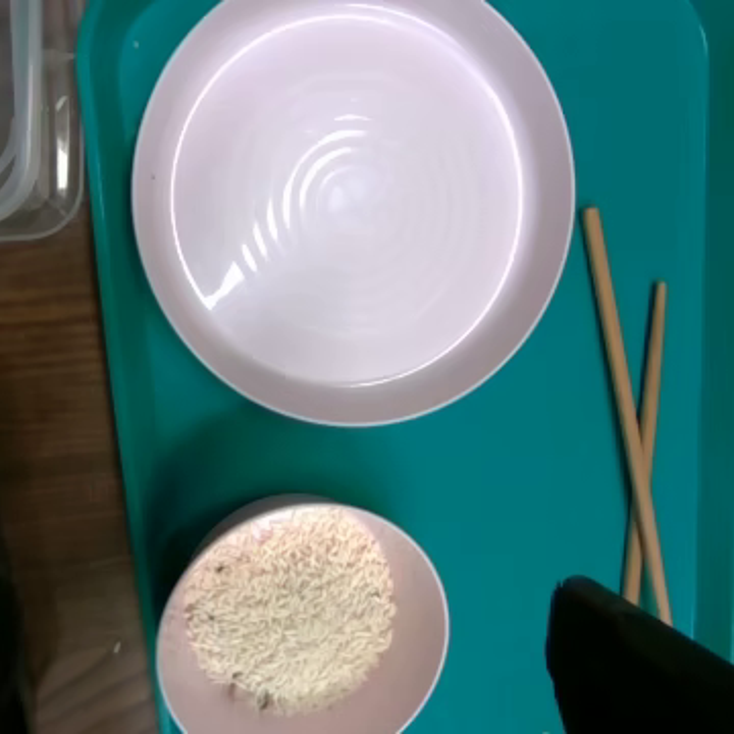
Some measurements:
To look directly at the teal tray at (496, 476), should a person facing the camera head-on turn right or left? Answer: Left.
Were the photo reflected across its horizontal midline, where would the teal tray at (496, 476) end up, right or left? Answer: Right.
